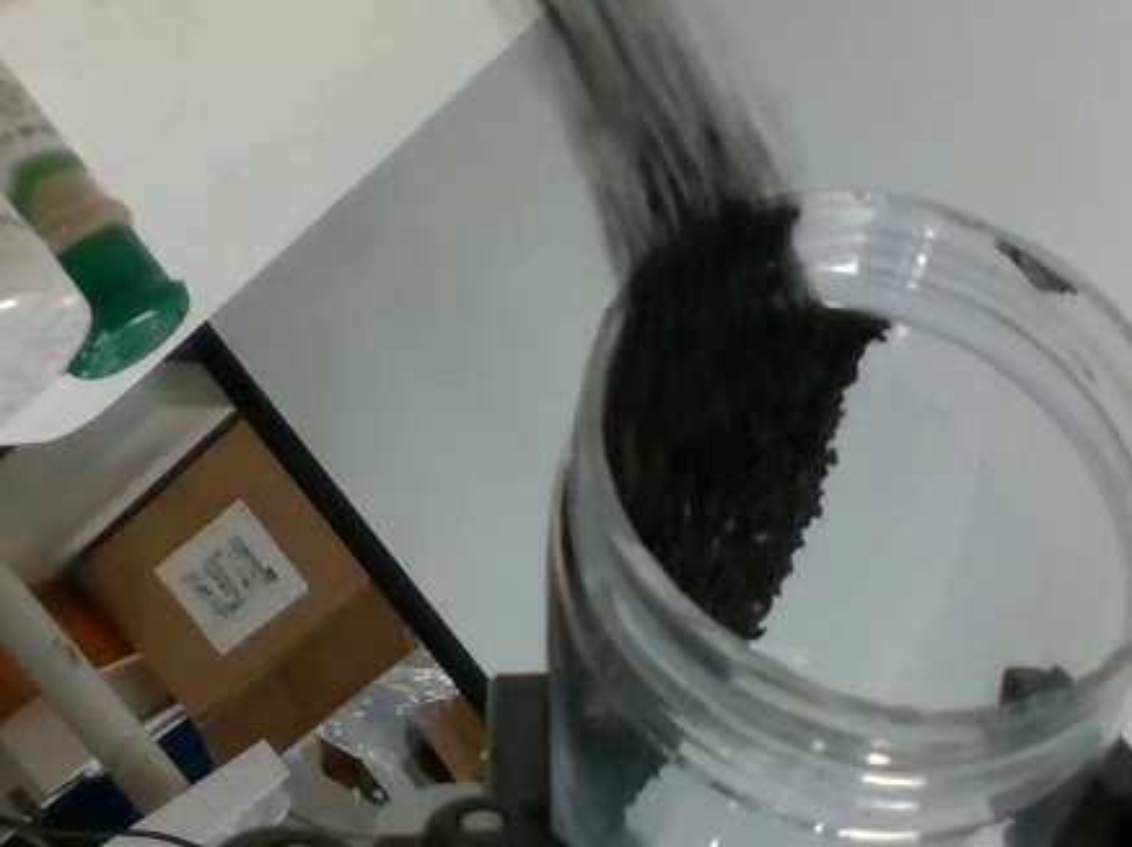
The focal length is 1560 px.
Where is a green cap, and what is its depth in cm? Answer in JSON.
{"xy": [138, 309], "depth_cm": 39.1}
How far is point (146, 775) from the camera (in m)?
1.101
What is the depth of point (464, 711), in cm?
146.6
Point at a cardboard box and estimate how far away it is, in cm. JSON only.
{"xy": [237, 589], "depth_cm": 131.8}
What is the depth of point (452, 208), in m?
1.045
